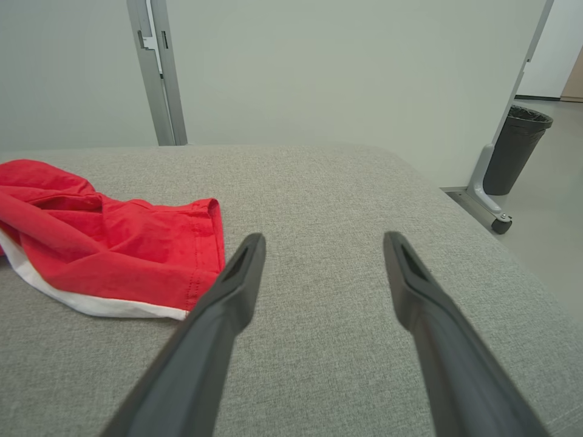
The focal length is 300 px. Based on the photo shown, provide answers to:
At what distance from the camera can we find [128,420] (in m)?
0.052

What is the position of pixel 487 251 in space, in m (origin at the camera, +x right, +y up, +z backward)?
(0.200, -0.034, -0.290)

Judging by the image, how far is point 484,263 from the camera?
274 mm

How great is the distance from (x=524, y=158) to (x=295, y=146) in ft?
3.483

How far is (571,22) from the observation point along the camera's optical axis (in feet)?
8.382

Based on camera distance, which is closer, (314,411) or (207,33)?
(314,411)

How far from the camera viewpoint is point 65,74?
658mm

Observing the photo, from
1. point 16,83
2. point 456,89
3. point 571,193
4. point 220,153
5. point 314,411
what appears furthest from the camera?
point 571,193

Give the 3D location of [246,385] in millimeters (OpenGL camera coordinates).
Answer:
(-27, -102, -184)

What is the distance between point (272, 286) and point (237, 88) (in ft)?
2.063

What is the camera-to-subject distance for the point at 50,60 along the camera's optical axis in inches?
25.15

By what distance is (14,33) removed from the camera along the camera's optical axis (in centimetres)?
60.2

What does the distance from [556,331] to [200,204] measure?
324 millimetres

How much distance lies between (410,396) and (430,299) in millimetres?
146

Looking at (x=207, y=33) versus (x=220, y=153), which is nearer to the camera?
(x=220, y=153)

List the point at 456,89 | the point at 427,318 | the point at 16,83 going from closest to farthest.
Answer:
1. the point at 427,318
2. the point at 16,83
3. the point at 456,89

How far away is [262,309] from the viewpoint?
22.1cm

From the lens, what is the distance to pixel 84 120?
2.346 ft

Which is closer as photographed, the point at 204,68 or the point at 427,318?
the point at 427,318

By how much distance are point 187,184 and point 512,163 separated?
1.212 meters

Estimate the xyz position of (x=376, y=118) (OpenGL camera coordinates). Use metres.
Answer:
(0.240, 0.282, -0.823)

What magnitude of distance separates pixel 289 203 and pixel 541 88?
12.947 ft

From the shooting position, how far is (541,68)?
2787mm
